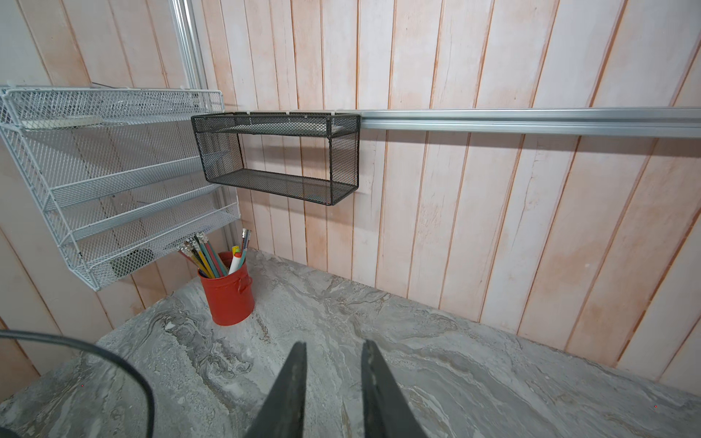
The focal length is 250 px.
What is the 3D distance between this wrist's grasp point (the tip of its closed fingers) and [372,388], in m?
0.03

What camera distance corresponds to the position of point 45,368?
0.46 metres

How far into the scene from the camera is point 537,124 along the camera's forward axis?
1.110 feet

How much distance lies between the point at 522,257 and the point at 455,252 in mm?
110

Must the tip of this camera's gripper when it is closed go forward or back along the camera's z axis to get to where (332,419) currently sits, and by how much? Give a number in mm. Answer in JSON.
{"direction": "forward", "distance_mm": 268}

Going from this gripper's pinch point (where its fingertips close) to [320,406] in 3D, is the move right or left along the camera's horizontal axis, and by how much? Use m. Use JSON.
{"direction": "left", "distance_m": 0.025}

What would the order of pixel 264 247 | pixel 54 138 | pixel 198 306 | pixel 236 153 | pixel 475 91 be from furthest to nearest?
1. pixel 264 247
2. pixel 236 153
3. pixel 198 306
4. pixel 54 138
5. pixel 475 91

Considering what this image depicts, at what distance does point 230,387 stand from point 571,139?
64.6 centimetres

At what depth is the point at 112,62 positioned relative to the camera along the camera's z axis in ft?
1.68

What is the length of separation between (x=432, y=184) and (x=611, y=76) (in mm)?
261

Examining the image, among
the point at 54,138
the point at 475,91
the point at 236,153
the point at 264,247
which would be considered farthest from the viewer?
the point at 264,247

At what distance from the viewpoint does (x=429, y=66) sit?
41.7 centimetres

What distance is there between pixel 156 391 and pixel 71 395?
0.14 m

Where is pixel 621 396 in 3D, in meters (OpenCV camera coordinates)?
(0.445, 0.261, 0.382)

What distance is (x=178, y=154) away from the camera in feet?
2.08

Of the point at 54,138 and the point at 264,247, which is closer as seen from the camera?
the point at 54,138

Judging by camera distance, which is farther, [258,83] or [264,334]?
[258,83]

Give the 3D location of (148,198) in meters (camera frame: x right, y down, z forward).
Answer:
(-0.435, -0.038, 0.567)

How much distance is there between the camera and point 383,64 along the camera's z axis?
450 millimetres

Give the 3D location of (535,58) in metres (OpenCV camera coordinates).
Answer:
(0.288, -0.212, 0.352)

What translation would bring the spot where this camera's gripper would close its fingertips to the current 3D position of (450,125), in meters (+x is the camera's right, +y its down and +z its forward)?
(0.178, -0.184, 0.288)

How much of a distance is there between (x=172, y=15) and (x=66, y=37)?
0.23m

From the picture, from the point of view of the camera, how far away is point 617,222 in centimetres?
36.7

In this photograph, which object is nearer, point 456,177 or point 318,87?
point 456,177

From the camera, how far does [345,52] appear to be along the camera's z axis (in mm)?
475

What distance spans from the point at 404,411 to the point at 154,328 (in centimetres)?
63.6

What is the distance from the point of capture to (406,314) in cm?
53.6
